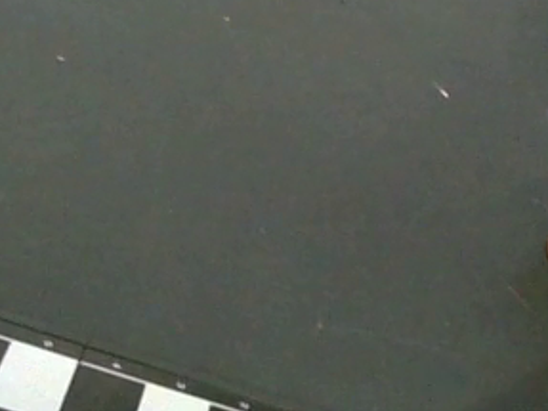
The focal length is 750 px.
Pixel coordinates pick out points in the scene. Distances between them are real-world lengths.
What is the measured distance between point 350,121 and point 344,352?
0.623ft

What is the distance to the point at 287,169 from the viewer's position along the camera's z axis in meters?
0.486

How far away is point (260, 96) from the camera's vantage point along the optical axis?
20.58 inches

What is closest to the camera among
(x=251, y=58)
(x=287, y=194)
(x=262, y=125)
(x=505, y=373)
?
(x=505, y=373)

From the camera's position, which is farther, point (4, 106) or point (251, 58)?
point (251, 58)

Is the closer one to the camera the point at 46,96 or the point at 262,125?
the point at 46,96

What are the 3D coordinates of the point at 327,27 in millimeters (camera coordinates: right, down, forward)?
(42, -140, 601)

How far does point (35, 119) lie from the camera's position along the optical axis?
1.467 feet

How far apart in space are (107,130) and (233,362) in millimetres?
167

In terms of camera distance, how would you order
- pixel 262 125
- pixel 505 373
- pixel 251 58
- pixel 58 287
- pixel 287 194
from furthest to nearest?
pixel 251 58
pixel 262 125
pixel 287 194
pixel 505 373
pixel 58 287

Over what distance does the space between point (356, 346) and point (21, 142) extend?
0.733ft

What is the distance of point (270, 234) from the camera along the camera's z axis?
0.447 m

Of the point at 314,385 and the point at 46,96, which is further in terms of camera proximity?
the point at 46,96

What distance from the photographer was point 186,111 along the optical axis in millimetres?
491

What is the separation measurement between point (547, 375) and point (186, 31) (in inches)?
13.17

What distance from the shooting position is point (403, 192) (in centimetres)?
50.7

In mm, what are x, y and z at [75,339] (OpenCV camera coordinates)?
(-93, 63, 349)

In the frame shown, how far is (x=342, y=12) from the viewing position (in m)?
0.621

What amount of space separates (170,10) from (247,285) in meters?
0.237

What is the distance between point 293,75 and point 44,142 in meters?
0.192

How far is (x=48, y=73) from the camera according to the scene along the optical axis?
475 mm

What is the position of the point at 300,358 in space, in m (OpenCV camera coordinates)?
(0.014, 0.082, 0.399)

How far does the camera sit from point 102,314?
379mm
